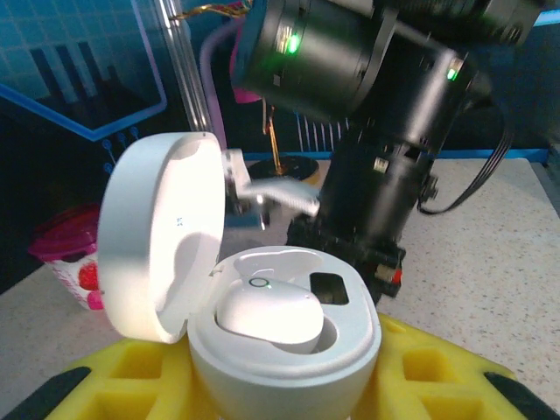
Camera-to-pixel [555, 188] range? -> 50 cm from the camera.
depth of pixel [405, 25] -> Its depth is about 17 cm.
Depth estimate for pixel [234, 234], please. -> Around 51 cm.
